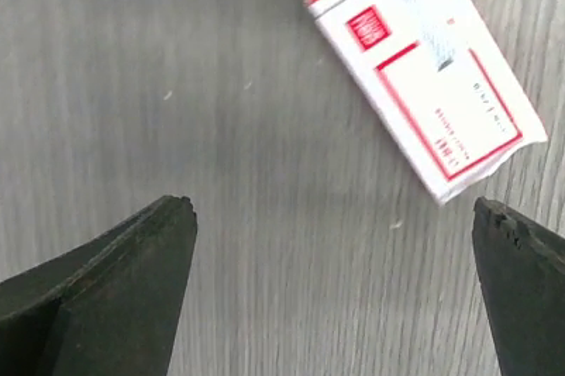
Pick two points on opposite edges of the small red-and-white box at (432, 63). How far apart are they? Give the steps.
True span ~ 3.8 cm
Opposite edges: (371, 102), (487, 30)
Apparent span = sqrt((487 - 371)**2 + (102 - 30)**2) = 137 px
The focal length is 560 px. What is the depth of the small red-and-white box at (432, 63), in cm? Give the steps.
Depth = focal length * true span / apparent span = 560 * 3.8 / 137 = 15.5 cm
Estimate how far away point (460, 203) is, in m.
0.18
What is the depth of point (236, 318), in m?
0.20
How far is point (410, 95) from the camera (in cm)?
16.0
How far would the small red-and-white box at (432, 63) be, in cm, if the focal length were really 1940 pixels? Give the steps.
Depth = focal length * true span / apparent span = 1940 * 3.8 / 137 = 53.8 cm
